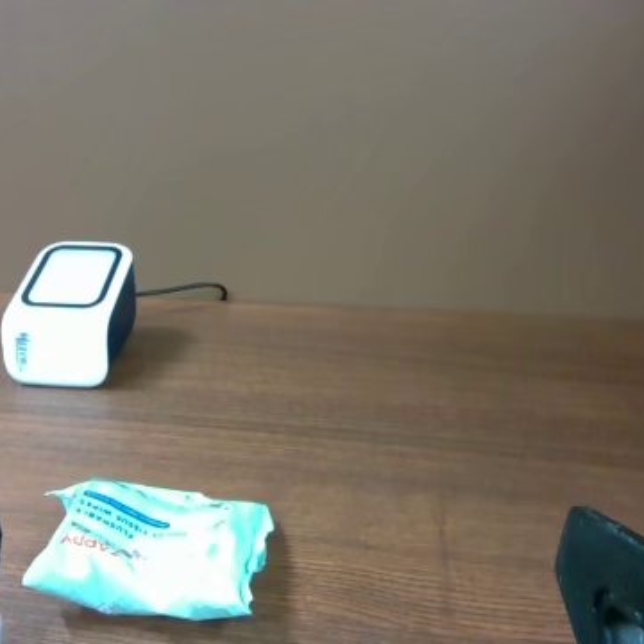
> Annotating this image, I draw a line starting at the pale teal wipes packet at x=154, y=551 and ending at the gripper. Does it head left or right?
Right
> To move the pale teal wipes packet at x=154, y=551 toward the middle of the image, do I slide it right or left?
Right
